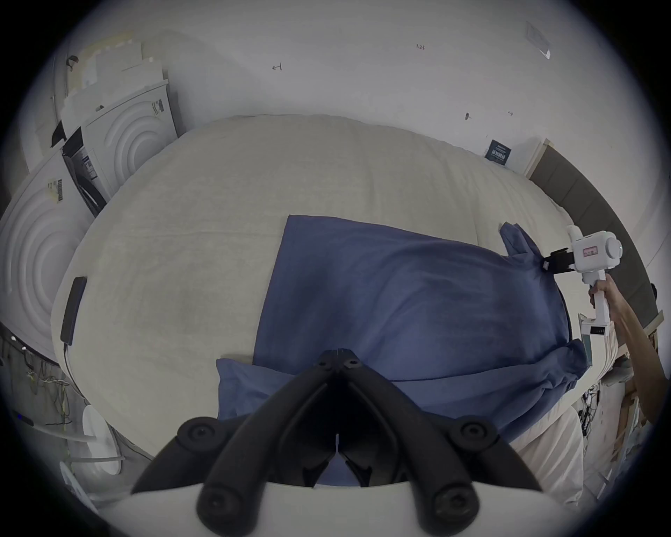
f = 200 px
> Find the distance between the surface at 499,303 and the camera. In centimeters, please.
Approximately 26 centimeters.
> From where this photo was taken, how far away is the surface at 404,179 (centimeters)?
Approximately 42 centimeters.
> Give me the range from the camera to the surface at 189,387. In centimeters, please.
Approximately 17 centimeters.
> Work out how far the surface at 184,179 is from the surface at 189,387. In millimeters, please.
Approximately 471 millimeters.
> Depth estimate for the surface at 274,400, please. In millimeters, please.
Approximately 61 millimeters.
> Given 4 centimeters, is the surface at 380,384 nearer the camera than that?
No.
